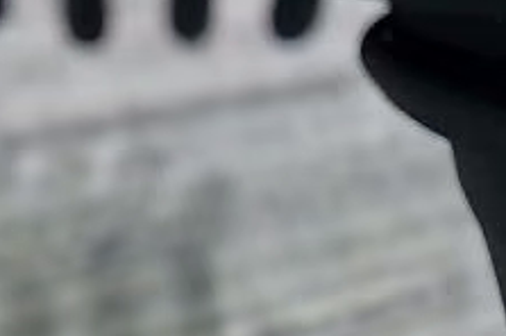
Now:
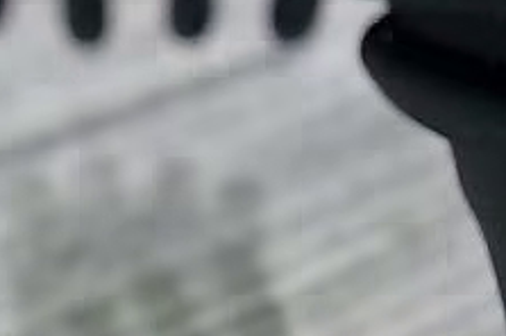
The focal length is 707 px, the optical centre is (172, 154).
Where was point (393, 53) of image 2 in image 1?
on the gripper
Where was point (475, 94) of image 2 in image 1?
on the gripper
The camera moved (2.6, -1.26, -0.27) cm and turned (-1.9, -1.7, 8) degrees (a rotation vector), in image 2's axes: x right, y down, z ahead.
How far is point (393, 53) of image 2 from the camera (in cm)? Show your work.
Match in image 1: it moves with the camera, so can't triangulate
Depth ≈ 7.8 cm
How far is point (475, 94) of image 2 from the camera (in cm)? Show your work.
Match in image 1: it moves with the camera, so can't triangulate
Depth ≈ 7.0 cm
